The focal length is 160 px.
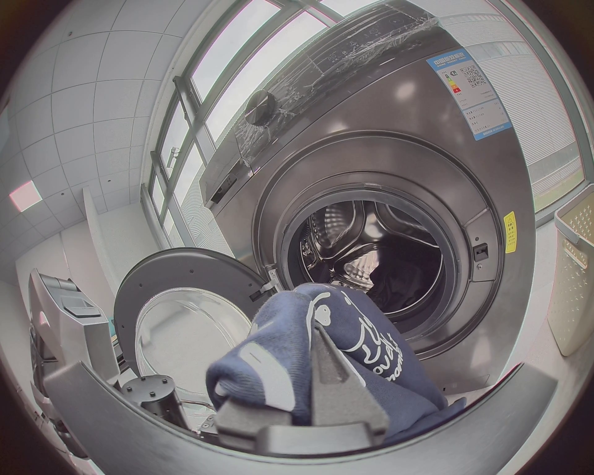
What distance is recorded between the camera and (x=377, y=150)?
0.572ft

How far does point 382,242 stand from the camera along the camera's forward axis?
0.478m

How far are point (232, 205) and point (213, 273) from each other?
15.8 cm

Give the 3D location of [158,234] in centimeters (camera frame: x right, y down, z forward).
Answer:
(-334.7, -3.0, 312.0)

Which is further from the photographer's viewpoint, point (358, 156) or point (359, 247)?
point (359, 247)

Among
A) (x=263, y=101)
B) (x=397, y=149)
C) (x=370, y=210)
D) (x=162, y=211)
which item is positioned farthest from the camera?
(x=162, y=211)

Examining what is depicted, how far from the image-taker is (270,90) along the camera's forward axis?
0.669 ft

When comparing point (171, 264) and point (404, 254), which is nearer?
point (171, 264)

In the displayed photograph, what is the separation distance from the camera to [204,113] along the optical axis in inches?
49.56

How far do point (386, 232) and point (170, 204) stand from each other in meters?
3.214

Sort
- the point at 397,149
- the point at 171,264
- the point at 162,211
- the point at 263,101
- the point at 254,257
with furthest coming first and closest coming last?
the point at 162,211
the point at 254,257
the point at 171,264
the point at 263,101
the point at 397,149

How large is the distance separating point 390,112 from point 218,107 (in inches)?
68.68

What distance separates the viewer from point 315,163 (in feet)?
0.739

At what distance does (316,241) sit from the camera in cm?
62.8

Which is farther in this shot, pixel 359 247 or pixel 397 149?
pixel 359 247

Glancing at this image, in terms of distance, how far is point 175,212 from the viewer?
2.330 m

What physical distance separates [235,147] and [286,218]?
179mm

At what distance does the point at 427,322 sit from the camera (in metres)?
0.210

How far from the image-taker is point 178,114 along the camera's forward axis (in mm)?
1431

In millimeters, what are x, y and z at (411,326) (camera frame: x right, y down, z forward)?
(217, 172, 240)

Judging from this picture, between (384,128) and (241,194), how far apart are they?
28.2 centimetres

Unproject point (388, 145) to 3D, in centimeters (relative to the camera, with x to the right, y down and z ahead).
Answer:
(11.1, -11.1, 16.5)

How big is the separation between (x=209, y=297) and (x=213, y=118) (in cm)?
173.9
